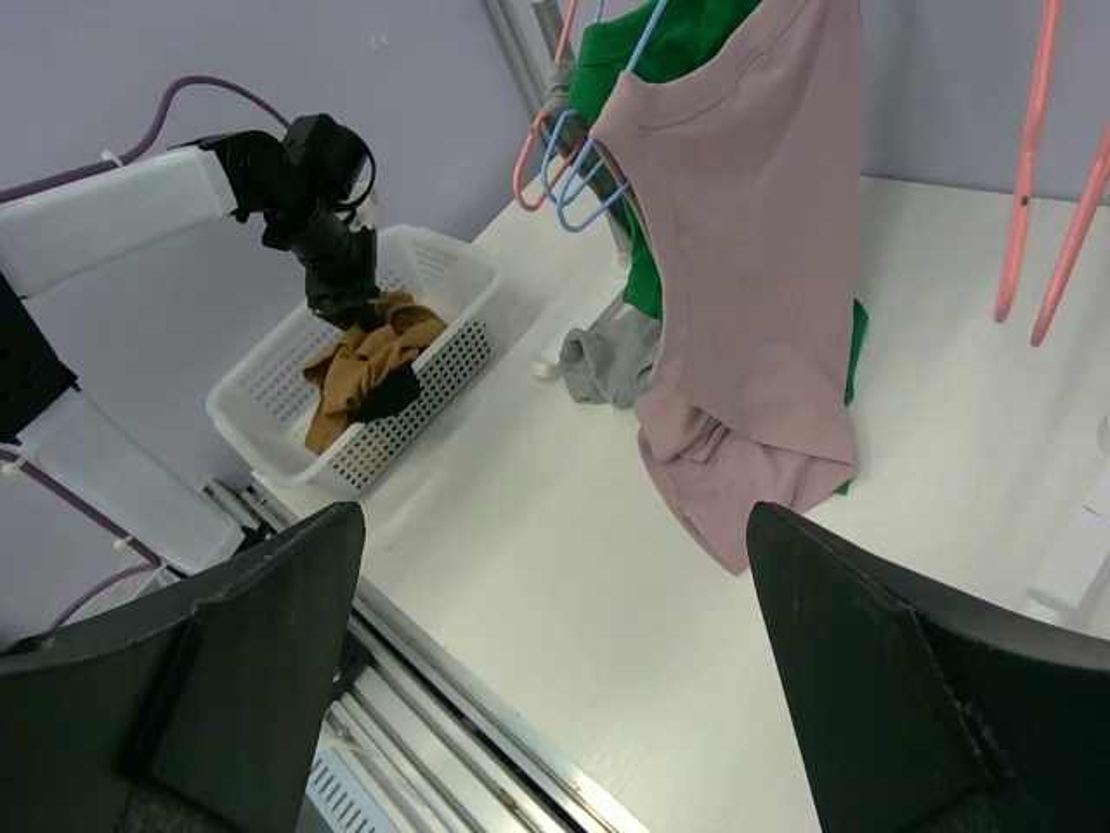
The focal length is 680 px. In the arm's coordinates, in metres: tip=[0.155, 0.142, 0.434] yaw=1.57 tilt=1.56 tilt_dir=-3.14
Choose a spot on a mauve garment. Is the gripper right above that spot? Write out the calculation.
Mauve garment: at (737, 155)
Spot straight below the gripper: (786, 824)
Error right in the image ≈ 0.074 m (as if seen from straight overhead; perspective puts the point's pixel left of the landing spot)
Error up in the image ≈ 0.364 m
Image right, in the arm's axes = (cos(yaw), sin(yaw)) = (cos(1.57), sin(1.57)) = (0.001, 1.000)
Image up, in the arm's axes = (-sin(yaw), cos(yaw)) = (-1.000, 0.001)
Move = error right · image right + error up · image up = 0.074 · (0.001, 1.000) + 0.364 · (-1.000, 0.001) = (-0.364, 0.074) m
Target = tip + move = (0.155, 0.142) + (-0.364, 0.074) = (-0.209, 0.216) m
Distance to move = √((-0.364)² + 0.074²) = 0.371 m
Lined up (within 0.02 m)? 0.371 ≥ 0.02, so no
